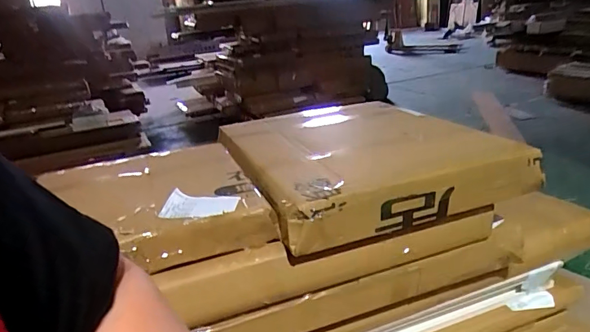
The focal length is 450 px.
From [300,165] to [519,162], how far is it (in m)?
0.438

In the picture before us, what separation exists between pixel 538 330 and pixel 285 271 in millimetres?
782

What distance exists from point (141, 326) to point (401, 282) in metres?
0.716

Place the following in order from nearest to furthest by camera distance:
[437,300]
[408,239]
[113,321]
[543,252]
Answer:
[113,321], [408,239], [437,300], [543,252]

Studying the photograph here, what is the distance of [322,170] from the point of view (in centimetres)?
95.6

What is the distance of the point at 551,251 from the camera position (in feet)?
3.620

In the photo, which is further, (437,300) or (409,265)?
(437,300)

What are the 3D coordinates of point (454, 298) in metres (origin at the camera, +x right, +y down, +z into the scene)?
(0.362, 0.300, 1.021)

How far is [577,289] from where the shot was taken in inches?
45.39

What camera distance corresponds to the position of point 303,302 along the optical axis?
829mm

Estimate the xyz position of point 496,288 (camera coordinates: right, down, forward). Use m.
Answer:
(0.482, 0.294, 1.078)

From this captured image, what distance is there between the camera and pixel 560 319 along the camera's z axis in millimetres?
1172

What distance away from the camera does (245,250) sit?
2.632ft

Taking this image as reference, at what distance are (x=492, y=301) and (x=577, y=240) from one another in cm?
27.1

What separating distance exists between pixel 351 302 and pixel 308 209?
0.801 feet

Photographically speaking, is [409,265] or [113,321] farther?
[409,265]

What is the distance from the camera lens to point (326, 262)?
31.98 inches

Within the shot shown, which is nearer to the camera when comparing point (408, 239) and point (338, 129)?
point (408, 239)

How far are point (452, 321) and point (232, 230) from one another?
61.8cm

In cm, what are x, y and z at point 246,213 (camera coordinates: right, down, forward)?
(-8.4, 8.2, 77.4)

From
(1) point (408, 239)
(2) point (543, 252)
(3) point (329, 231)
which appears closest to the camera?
(3) point (329, 231)

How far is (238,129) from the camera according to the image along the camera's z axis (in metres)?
1.305

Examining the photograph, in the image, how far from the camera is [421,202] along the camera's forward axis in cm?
80.7
